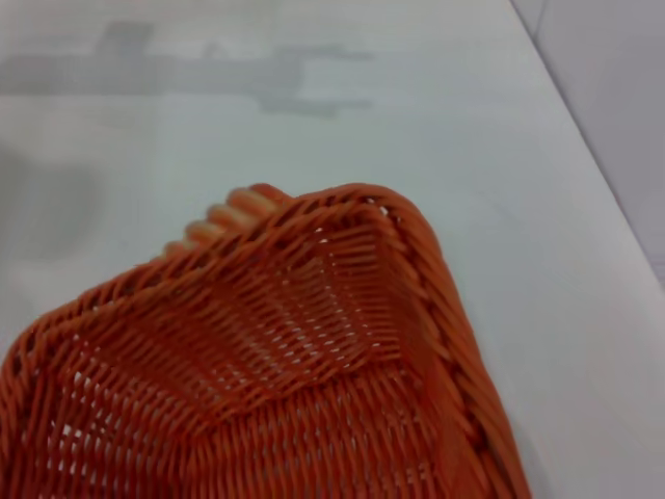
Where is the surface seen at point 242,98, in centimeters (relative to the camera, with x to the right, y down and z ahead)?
(-8.3, -13.0, 53.8)

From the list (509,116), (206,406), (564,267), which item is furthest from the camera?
(509,116)

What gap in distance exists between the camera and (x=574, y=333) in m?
0.391

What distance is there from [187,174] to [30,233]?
115 mm

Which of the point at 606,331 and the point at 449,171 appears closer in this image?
the point at 606,331

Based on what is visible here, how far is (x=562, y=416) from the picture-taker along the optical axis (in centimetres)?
35.7

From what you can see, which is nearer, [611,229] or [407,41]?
[611,229]

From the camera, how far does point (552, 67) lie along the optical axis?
56.4cm

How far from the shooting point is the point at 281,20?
0.620 meters

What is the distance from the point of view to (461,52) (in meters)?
0.587

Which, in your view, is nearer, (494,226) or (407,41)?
(494,226)

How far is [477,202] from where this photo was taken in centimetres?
46.1

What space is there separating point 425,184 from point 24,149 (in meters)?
0.314

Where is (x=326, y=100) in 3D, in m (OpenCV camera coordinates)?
(-0.011, -0.128, 0.537)

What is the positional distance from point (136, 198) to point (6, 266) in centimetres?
9.6

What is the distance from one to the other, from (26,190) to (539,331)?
14.74 inches

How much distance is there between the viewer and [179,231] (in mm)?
440

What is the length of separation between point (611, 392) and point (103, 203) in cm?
36.0

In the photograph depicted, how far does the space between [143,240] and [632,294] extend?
0.326 meters

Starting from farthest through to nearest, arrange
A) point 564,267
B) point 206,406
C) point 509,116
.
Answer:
point 509,116 > point 564,267 > point 206,406

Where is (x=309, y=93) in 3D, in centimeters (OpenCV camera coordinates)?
(-2.6, -13.6, 54.3)

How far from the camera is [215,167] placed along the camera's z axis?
0.482m

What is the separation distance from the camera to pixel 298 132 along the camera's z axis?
1.668ft
